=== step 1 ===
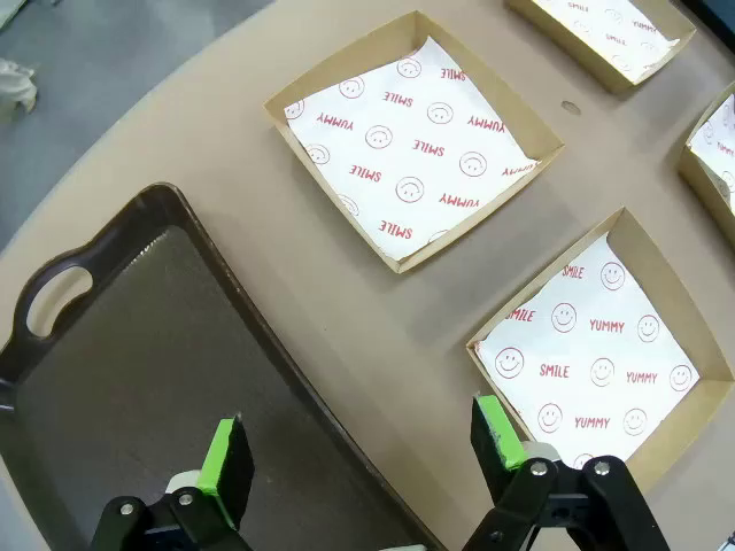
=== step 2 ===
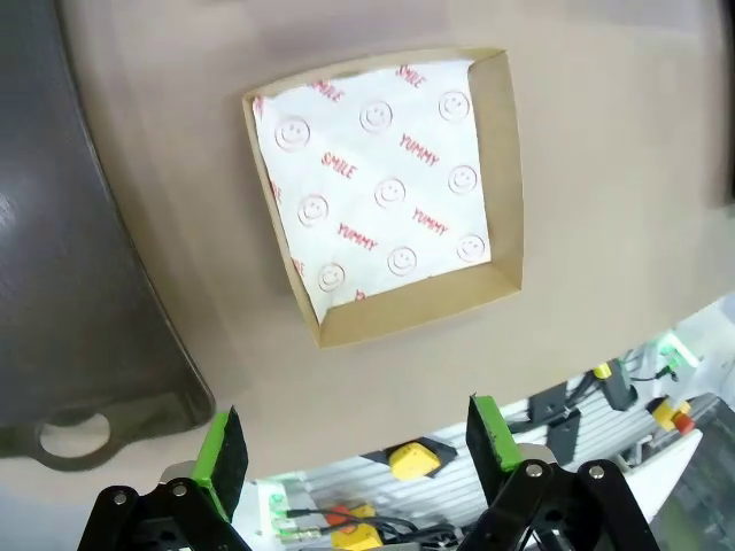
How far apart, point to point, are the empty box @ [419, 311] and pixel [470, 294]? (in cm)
In the real scene, the empty box @ [419, 311] and pixel [470, 294] are separated by 3.3 centimeters, point to point.
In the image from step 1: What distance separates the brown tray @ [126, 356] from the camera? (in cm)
As far as I can tell, the brown tray @ [126, 356] is 25.5 centimeters from the camera.
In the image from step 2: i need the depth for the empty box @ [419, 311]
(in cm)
The camera sees the empty box @ [419, 311] at a depth of 24.5 centimeters.
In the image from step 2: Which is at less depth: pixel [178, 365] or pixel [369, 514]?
For pixel [178, 365] versus pixel [369, 514], closer to the camera is pixel [178, 365].
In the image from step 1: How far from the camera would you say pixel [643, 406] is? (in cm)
Measured from the camera, pixel [643, 406] is 22.0 centimeters away.
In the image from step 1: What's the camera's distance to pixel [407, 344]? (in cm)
The distance between the lens and pixel [407, 344] is 24.2 centimeters.
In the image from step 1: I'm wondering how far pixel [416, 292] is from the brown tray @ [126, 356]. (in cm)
The distance separating the brown tray @ [126, 356] and pixel [416, 292] is roughly 20.3 centimeters.
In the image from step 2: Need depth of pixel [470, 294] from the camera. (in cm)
Seen from the camera, pixel [470, 294] lies at a depth of 24.8 centimeters.
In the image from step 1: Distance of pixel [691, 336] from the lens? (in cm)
The distance between the lens and pixel [691, 336] is 21.0 centimeters.
